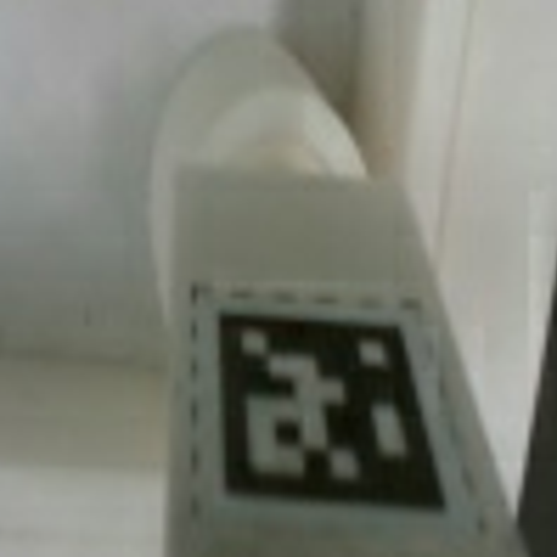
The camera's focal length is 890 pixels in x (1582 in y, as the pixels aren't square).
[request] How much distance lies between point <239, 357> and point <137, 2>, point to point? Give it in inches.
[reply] Straight line: 2.5 inches.
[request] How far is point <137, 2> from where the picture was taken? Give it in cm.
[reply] 14.8 centimetres from the camera.
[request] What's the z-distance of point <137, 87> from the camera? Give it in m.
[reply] I'd estimate 0.150 metres.
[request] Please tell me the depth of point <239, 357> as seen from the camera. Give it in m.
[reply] Its depth is about 0.095 metres.
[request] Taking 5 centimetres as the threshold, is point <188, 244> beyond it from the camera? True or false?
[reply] true
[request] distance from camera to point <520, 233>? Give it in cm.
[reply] Roughly 14.4 centimetres.
